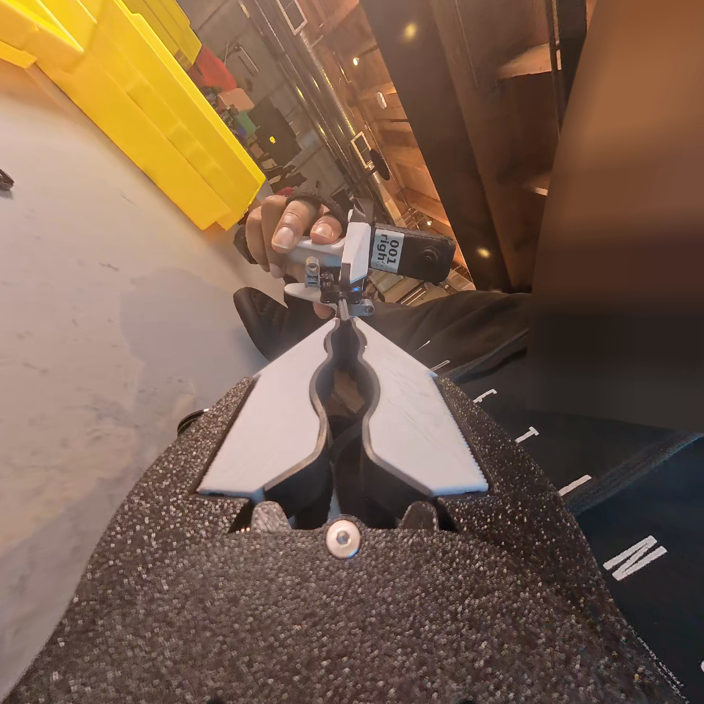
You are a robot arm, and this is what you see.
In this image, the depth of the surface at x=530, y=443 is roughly 22.7 centimeters.
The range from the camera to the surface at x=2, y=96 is 21.9 centimeters.
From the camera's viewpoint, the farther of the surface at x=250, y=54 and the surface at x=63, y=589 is the surface at x=250, y=54.
